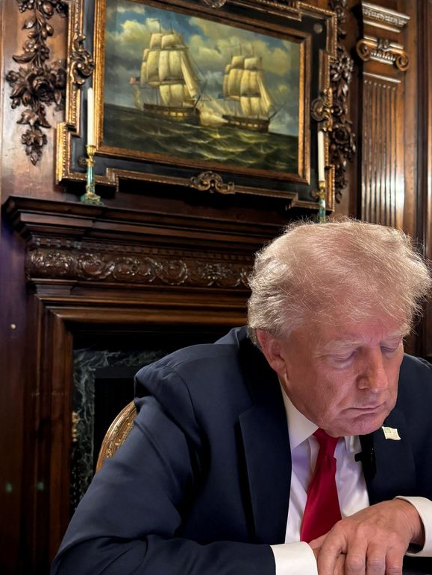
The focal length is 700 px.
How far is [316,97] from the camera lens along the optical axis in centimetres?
458

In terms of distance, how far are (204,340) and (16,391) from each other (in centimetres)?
114

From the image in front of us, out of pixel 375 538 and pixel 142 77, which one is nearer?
pixel 375 538

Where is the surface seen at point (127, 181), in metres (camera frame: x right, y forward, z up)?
(-0.49, 4.03, 0.59)

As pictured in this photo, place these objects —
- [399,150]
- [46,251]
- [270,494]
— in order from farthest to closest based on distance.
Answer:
[399,150] → [46,251] → [270,494]

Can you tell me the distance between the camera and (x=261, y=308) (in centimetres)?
150

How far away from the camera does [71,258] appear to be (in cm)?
374

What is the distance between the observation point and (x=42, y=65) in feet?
12.6

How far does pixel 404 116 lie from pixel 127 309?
99.3 inches

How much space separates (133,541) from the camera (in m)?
1.21

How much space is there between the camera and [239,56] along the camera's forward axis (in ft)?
14.3

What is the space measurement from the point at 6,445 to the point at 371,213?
2731 mm

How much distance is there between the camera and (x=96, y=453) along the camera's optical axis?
159 inches

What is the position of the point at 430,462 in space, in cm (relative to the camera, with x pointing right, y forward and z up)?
(51, 161, -41)

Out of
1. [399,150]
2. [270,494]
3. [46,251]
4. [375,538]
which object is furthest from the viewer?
[399,150]

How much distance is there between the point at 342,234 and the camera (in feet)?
4.70

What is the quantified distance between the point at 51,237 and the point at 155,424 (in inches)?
94.9

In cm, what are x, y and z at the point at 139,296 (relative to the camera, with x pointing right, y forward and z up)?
(-42, 393, -5)

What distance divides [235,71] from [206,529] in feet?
11.2

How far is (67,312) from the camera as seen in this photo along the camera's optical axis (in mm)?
3717

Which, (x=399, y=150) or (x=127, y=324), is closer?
(x=127, y=324)

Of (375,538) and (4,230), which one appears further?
(4,230)

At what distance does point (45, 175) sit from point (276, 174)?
4.56 feet
